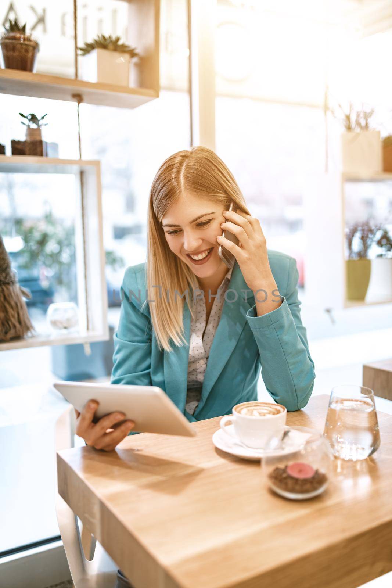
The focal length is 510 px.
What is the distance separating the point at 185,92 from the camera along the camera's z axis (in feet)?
7.12

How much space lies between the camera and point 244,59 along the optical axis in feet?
7.55

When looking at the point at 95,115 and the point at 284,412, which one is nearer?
the point at 284,412

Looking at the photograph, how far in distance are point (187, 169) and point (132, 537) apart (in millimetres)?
971

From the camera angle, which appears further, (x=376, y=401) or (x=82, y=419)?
(x=376, y=401)

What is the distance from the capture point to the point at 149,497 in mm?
771

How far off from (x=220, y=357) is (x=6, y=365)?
87 cm

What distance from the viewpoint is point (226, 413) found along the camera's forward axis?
1.48 metres

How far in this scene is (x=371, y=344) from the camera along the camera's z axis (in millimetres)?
2811

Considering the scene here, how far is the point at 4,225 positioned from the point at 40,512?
106 centimetres

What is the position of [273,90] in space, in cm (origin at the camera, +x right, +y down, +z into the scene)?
(36, -95, 240)

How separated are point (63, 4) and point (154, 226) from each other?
40.2 inches

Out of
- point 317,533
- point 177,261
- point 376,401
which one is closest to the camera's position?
point 317,533

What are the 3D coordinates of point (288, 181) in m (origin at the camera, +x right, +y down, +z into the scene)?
(0.45, -0.55, 2.49)

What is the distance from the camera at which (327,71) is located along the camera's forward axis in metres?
2.49

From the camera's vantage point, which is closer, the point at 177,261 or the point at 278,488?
the point at 278,488

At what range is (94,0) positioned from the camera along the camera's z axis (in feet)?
6.37

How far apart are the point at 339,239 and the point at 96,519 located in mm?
1883

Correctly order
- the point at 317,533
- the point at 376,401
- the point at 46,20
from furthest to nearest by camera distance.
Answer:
1. the point at 376,401
2. the point at 46,20
3. the point at 317,533

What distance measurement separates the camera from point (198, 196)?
1.36 m

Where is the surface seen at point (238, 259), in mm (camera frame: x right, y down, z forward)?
(109, -90, 1321)

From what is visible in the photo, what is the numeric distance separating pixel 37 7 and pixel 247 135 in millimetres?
1007

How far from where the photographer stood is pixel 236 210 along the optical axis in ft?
4.77
